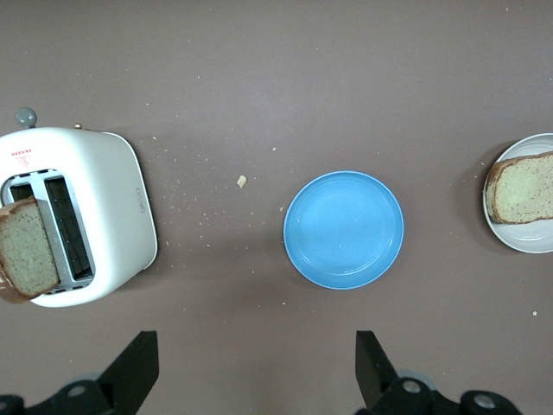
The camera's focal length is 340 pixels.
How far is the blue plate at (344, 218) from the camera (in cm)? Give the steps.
True span ≈ 19.7 cm
Opposite edges: (283, 230), (403, 230)
Span in the image = 403 − 283 = 120 px
Depth = focal length × true span ÷ span in the image = 340 × 19.7 ÷ 120 = 55.8 cm
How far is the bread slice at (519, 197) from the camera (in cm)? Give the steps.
True span ≈ 10.6 cm
Opposite edges: (519, 157), (519, 223)
Span in the image = 223 − 157 = 66 px
Depth = focal length × true span ÷ span in the image = 340 × 10.6 ÷ 66 = 54.6 cm
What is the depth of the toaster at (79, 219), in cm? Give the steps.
True span ≈ 21.0 cm
Opposite edges: (55, 128), (100, 297)
Span in the image = √((100 − 55)² + (297 − 128)²) = 175 px
Depth = focal length × true span ÷ span in the image = 340 × 21.0 ÷ 175 = 40.8 cm
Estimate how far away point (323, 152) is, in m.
0.553
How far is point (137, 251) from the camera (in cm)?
48.0
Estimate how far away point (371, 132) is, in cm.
55.0
